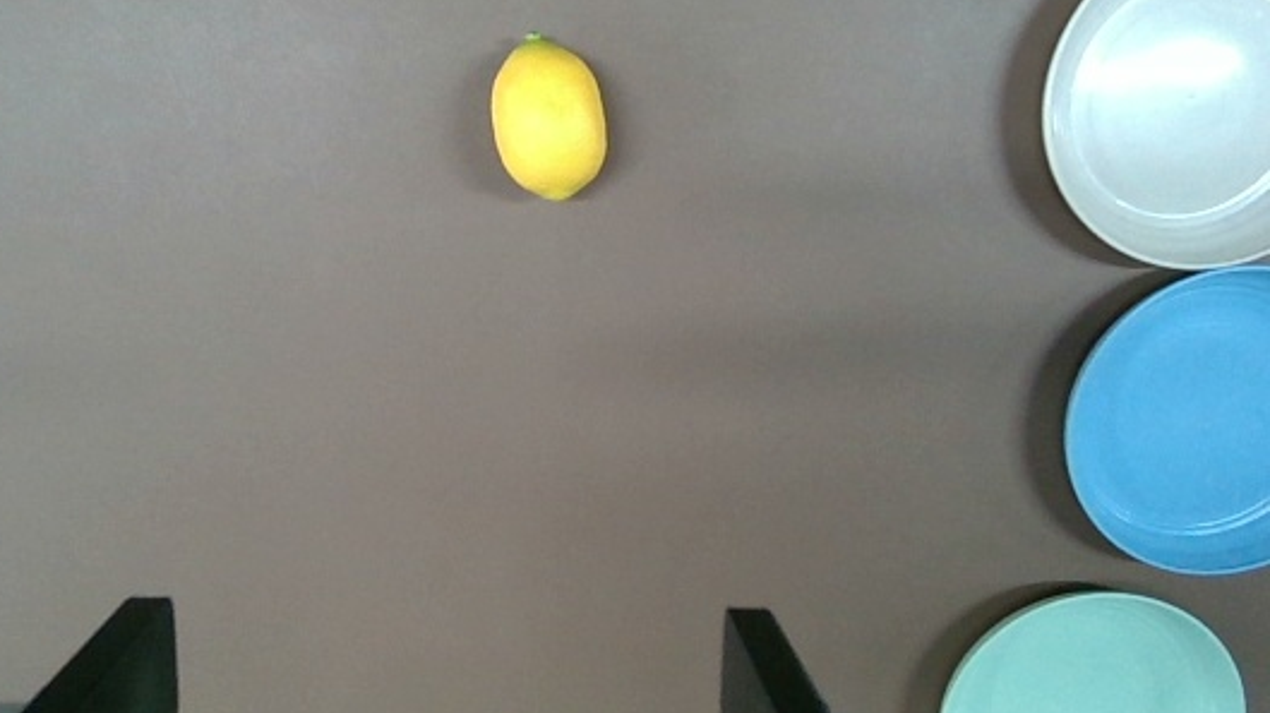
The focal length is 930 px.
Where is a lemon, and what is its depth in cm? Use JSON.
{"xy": [548, 118], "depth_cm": 49.6}
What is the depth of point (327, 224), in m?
0.57
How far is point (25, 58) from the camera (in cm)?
55.2
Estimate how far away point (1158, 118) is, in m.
0.55
